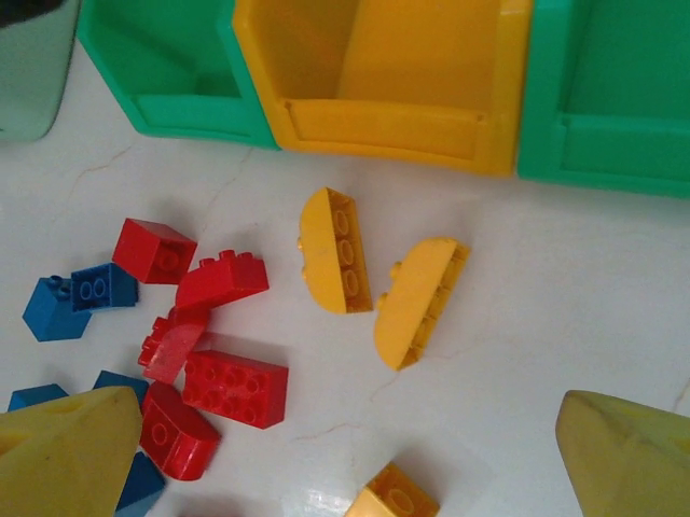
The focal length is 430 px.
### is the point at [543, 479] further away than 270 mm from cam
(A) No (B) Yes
(A) No

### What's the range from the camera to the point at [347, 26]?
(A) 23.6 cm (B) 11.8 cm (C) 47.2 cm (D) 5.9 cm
(A) 23.6 cm

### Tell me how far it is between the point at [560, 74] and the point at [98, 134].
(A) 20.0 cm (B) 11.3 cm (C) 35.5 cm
(C) 35.5 cm

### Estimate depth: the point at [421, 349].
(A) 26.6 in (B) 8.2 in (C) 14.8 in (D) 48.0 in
(B) 8.2 in

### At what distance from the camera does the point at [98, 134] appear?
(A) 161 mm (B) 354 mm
(B) 354 mm

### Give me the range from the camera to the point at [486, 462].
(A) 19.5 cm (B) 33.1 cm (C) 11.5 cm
(A) 19.5 cm

